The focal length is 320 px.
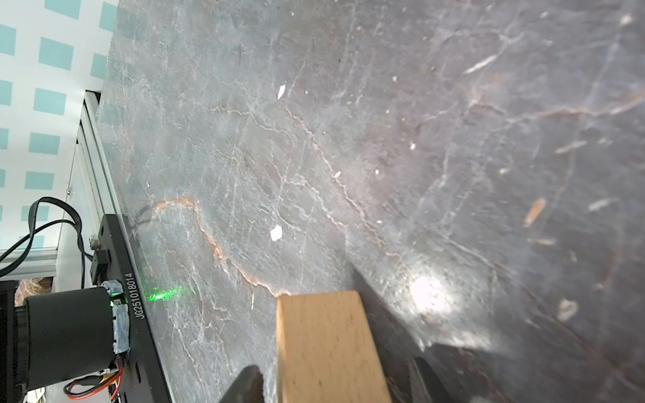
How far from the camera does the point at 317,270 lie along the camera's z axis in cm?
12.4

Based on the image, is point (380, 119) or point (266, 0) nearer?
point (380, 119)

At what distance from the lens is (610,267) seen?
0.06m

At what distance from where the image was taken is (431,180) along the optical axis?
0.09 m

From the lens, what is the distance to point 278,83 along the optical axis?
0.478 ft

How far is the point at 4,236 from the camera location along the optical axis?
532mm

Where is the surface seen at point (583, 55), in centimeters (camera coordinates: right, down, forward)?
(5.7, -3.0, 6.9)

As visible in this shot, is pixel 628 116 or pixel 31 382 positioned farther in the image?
pixel 31 382

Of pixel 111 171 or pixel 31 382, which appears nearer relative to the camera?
pixel 31 382

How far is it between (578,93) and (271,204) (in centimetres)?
11.3

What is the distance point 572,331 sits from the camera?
68 millimetres

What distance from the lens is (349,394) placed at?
0.08 m

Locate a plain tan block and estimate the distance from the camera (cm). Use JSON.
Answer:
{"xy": [340, 394], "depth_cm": 7.7}

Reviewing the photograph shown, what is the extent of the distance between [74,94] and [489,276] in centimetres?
54.5

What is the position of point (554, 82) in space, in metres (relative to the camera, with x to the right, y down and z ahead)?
(0.053, -0.025, 0.072)

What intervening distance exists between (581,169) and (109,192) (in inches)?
15.62

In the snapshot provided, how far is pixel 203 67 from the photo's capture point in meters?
0.20

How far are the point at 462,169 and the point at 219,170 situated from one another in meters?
0.13
